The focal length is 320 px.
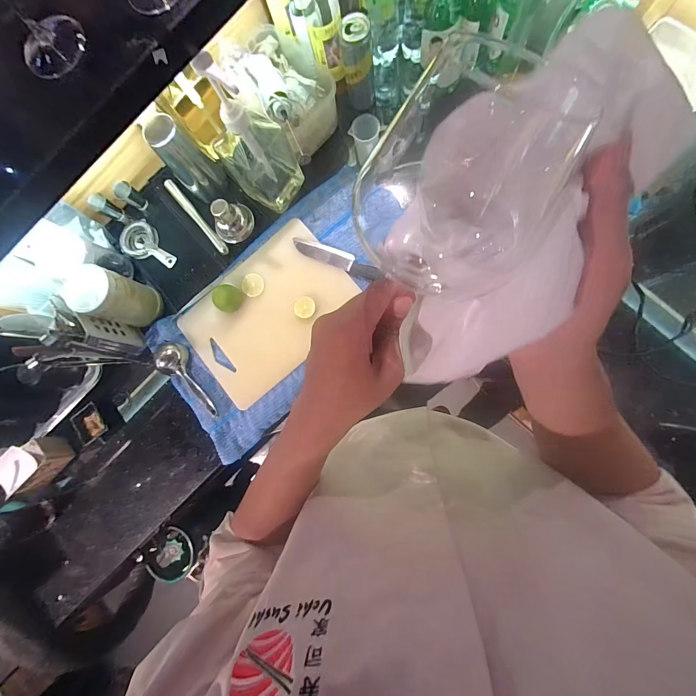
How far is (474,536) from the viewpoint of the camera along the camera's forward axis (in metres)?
0.246

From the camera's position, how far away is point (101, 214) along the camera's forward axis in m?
0.670

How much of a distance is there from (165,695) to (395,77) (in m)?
1.058

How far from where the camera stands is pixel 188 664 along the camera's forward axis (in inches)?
8.40

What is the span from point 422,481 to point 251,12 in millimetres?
864

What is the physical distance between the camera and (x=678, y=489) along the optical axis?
0.906 ft

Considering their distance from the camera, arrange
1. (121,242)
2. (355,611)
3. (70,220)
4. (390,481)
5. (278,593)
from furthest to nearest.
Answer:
(121,242) → (70,220) → (390,481) → (278,593) → (355,611)

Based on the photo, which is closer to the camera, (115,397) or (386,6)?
(386,6)

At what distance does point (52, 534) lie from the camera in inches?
26.57

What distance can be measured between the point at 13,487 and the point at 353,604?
2.718 ft

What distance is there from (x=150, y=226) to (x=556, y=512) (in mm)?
862

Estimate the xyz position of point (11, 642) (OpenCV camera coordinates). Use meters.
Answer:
(-0.750, 0.657, 0.704)

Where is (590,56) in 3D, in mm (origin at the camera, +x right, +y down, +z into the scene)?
(104, -125, 136)

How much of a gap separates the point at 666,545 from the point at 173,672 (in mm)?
345

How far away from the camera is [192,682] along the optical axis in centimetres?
20.6

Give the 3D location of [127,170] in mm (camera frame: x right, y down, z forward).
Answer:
(-472, -380, 676)

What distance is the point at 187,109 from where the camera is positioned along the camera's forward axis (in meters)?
0.608

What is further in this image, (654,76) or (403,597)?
(403,597)

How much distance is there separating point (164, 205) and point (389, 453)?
71.7 cm

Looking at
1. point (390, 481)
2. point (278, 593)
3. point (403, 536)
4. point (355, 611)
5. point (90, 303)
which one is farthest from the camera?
point (90, 303)

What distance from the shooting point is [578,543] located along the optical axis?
22.1cm

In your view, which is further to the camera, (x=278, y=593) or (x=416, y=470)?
(x=416, y=470)

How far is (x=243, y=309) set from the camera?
66.0 centimetres
